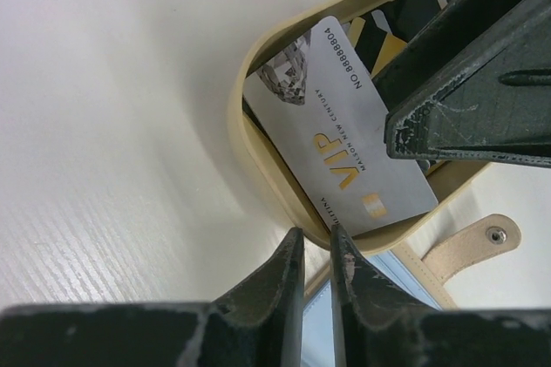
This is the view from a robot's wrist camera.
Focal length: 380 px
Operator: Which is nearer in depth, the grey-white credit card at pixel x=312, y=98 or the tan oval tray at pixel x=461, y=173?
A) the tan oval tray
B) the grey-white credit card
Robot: B)
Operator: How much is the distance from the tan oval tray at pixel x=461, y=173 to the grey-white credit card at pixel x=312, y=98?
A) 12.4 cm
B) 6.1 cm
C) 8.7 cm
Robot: C)
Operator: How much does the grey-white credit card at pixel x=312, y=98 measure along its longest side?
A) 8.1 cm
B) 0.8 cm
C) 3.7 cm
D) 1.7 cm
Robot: A)
